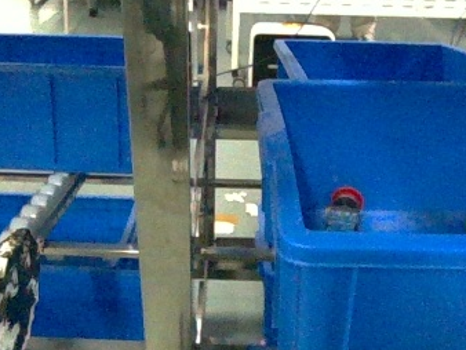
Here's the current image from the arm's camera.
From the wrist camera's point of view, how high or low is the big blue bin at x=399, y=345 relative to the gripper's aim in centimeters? A correction of 24.6 centimeters down.
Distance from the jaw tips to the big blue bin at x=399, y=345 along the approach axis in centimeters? Approx. 16.4 centimeters.
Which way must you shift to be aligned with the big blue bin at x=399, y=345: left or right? From what I can see, right.
